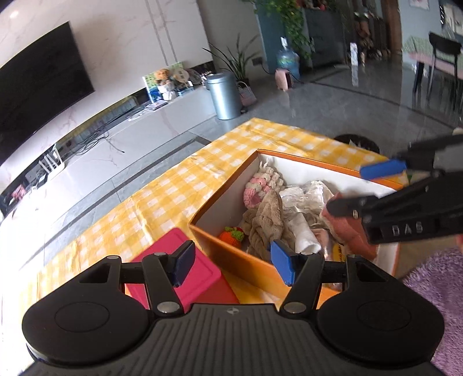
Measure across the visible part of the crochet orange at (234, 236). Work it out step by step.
Real span ≈ 3.5 cm
Opposite edges: (223, 230), (242, 240)
Span in pixels = √((242 − 223)² + (240 − 230)²) = 21 px
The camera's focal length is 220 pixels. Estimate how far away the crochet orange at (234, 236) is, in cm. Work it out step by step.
Distance from the camera = focal length × real span / span in pixels = 220 × 3.5 / 21 = 36.7 cm
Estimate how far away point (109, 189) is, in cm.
139.5
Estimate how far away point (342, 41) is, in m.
2.436
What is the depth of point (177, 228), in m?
0.279
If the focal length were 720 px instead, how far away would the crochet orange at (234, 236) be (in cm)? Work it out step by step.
Distance from the camera = focal length × real span / span in pixels = 720 × 3.5 / 21 = 120.0 cm
